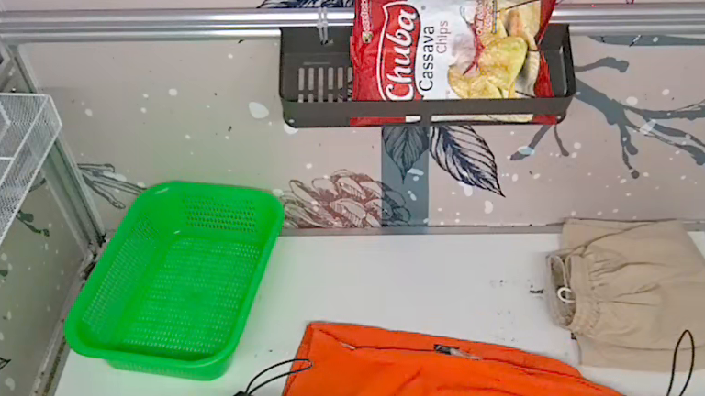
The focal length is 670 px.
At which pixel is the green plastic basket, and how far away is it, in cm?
(176, 291), 115.0 cm
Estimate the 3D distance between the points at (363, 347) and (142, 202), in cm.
49.1
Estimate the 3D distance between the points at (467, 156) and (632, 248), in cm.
33.2
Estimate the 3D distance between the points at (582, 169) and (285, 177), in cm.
52.9
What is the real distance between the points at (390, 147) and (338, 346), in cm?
36.5
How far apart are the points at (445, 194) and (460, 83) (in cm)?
34.7
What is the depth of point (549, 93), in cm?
91.5
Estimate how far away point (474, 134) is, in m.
1.139
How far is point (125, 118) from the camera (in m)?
1.094
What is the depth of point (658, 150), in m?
1.156
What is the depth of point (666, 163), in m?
1.172
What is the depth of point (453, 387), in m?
1.020
